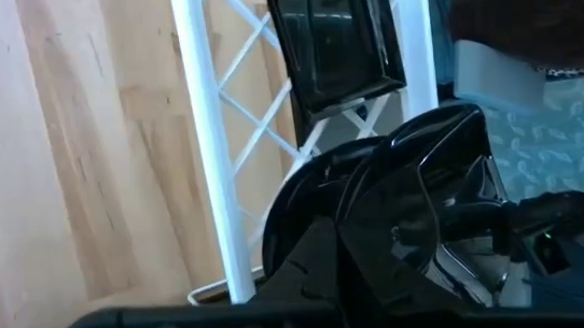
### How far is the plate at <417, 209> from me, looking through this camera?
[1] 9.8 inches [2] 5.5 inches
2

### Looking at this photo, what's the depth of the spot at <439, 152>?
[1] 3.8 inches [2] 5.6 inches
2

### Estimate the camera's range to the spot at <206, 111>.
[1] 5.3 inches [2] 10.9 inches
1

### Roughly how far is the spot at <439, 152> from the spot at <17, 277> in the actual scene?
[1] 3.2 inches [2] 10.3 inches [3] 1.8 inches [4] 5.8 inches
2

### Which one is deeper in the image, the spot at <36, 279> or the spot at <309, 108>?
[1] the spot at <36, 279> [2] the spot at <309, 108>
1

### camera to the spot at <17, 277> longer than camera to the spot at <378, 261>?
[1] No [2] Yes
2

